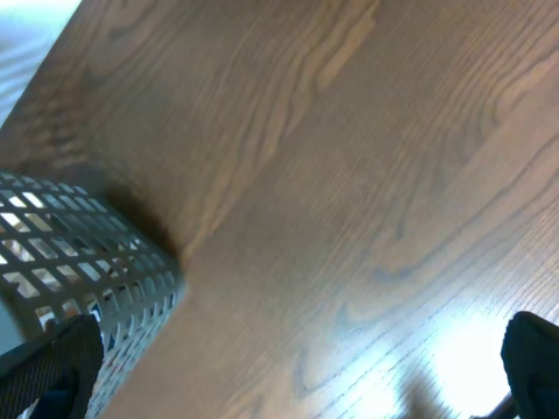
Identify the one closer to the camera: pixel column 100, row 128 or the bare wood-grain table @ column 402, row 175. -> the bare wood-grain table @ column 402, row 175
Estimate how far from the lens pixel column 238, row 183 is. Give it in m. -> 0.48 m
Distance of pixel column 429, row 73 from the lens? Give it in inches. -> 16 in
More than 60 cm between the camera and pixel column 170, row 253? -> no
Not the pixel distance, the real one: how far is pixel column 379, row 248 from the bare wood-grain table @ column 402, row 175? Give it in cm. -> 9 cm
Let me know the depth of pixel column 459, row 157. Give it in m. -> 0.41 m
